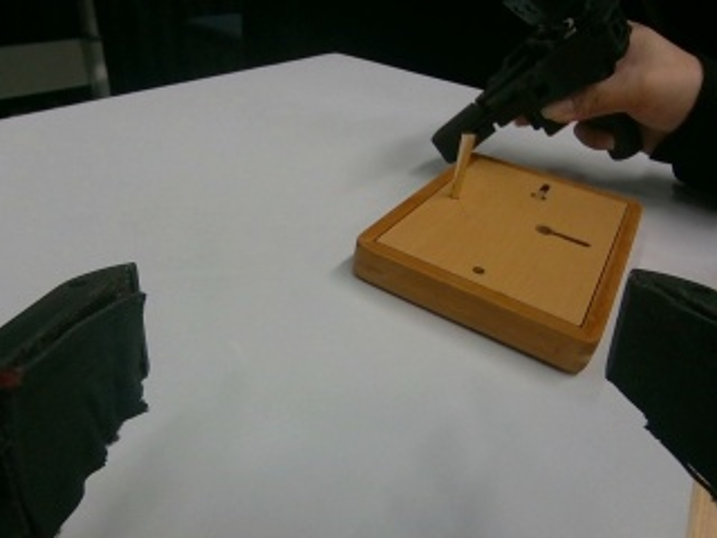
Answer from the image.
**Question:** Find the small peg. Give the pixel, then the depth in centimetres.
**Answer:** 462,164, 31.4 centimeters

